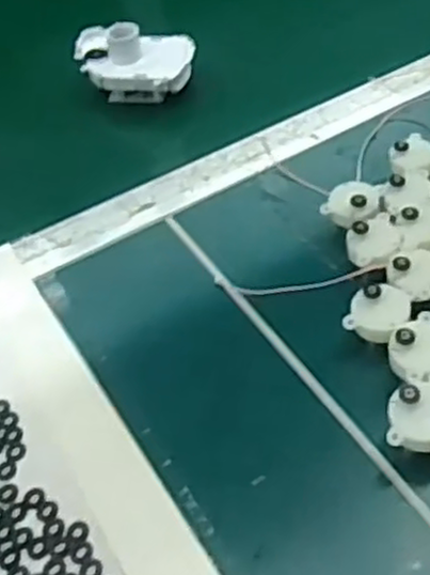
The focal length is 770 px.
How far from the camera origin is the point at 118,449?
418 millimetres

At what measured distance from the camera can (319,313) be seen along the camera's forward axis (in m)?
0.464

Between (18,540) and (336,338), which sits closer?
(18,540)

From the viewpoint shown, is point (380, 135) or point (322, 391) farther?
point (380, 135)

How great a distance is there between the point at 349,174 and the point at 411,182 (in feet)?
0.195

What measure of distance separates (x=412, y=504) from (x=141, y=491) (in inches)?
5.17

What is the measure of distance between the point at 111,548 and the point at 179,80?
372 millimetres

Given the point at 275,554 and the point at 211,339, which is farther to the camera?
the point at 211,339

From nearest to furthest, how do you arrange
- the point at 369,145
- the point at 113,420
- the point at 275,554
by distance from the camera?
the point at 275,554
the point at 113,420
the point at 369,145

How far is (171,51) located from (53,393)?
31.3cm

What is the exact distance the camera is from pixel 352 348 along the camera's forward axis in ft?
1.465

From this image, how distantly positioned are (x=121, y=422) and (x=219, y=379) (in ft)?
0.190

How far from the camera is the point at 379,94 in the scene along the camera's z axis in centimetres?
60.5

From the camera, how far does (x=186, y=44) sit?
2.071 ft

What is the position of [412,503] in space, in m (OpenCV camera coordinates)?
(0.095, 0.102, 0.387)

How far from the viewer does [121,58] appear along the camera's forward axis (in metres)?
0.618

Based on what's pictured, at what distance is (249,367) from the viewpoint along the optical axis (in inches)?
17.62

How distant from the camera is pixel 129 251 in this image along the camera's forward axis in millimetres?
516

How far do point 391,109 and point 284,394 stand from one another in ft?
0.868

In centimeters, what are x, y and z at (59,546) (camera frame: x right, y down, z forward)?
(-7.3, 12.0, 39.0)

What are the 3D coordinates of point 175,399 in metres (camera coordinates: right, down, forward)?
(-0.021, 0.059, 0.439)

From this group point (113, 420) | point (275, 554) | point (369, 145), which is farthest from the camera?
point (369, 145)

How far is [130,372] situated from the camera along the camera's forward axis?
0.451m
